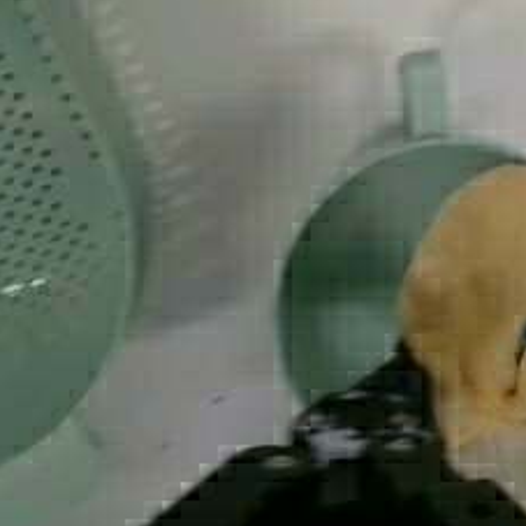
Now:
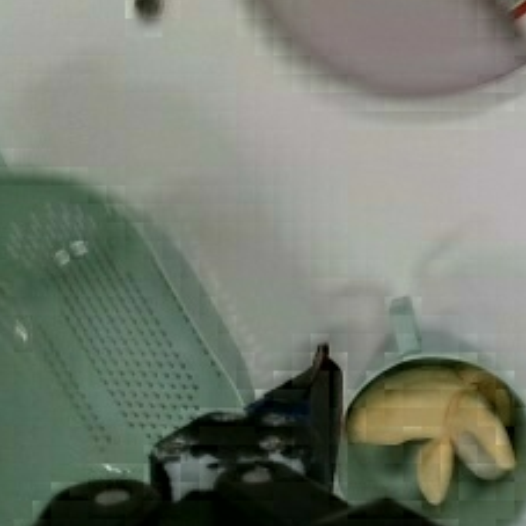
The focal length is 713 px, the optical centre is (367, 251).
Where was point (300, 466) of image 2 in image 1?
on the gripper
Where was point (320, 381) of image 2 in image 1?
on the gripper
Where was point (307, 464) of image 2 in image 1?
on the gripper
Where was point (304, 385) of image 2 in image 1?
on the gripper
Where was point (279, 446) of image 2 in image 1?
on the gripper
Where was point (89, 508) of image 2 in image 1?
on the gripper
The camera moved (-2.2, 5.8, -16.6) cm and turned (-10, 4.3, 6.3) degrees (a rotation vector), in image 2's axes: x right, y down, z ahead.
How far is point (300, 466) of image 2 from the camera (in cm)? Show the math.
In image 1: it moves with the camera, so can't triangulate
Depth by eye ≈ 11.0 cm
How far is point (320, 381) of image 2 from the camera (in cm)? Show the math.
In image 1: it moves with the camera, so can't triangulate
Depth by eye ≈ 14.1 cm
